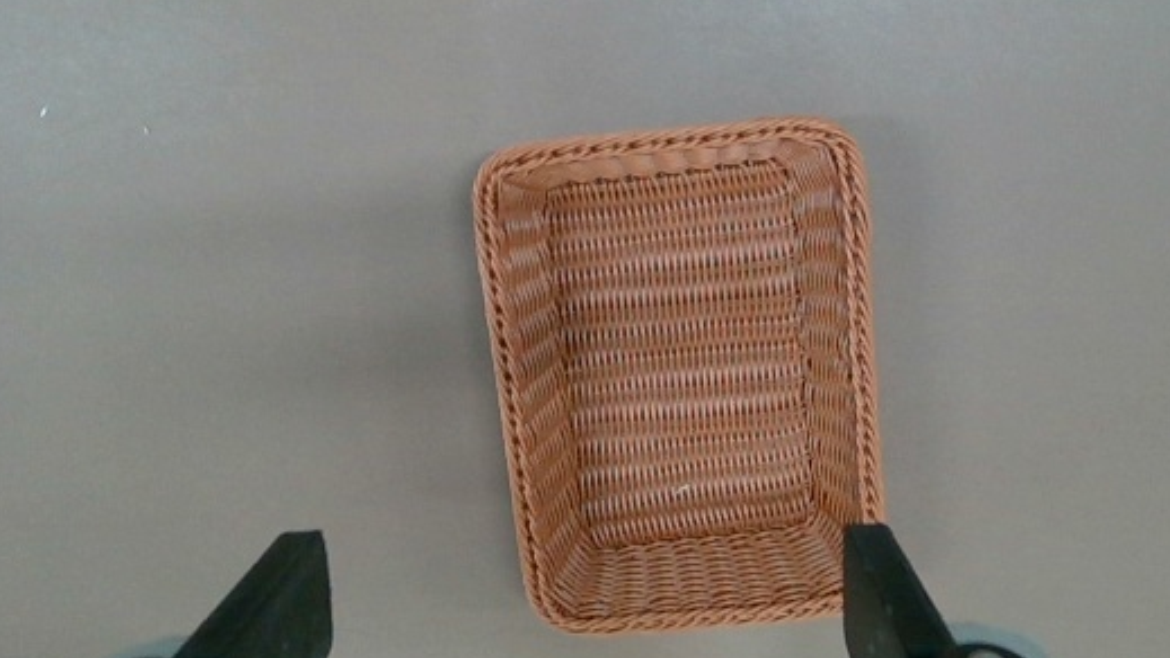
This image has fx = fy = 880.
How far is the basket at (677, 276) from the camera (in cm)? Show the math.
Real span ≈ 33.2 cm
Opposite edges: (663, 132), (711, 623)
Apparent span = sqrt((711 - 663)^2 + (623 - 132)^2) = 493 px
Depth = focal length * real span / apparent span = 880 * 33.2 / 493 = 59.3 cm
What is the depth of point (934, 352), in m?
0.613
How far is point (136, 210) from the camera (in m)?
0.619
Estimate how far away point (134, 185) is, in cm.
61.6
